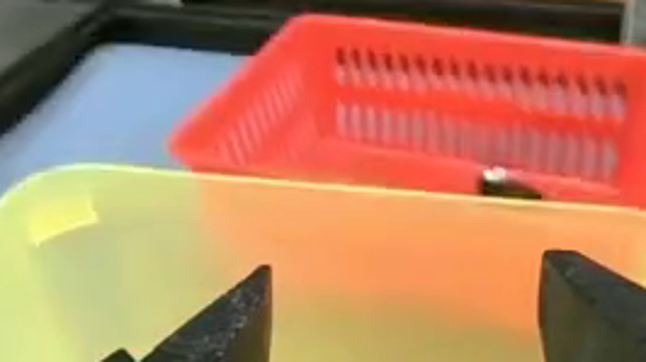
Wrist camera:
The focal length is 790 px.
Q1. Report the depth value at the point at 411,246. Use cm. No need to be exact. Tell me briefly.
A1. 22cm from the camera.

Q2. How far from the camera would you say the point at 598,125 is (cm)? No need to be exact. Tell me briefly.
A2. Somewhere near 30cm.

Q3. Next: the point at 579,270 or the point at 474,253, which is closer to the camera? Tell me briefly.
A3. The point at 579,270 is closer.

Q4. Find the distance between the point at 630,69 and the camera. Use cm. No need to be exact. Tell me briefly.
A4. Maybe 28cm.

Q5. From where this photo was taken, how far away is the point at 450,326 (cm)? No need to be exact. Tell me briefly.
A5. Depth: 23cm.

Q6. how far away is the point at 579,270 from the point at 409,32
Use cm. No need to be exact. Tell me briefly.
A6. They're about 23cm apart.

